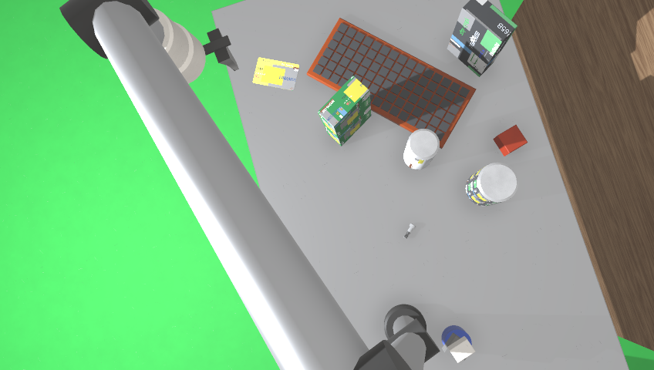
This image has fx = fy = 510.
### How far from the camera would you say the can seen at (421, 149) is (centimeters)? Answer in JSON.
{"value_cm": 83.6}

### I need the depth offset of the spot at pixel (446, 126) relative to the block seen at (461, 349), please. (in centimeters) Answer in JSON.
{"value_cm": 12.7}

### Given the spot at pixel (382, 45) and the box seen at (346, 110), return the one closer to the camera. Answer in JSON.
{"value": "box seen at (346, 110)"}

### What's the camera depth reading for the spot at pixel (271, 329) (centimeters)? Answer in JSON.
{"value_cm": 26.1}

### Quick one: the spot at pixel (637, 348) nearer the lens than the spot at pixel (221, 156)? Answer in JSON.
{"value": false}

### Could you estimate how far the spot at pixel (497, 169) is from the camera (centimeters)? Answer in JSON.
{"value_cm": 83.2}

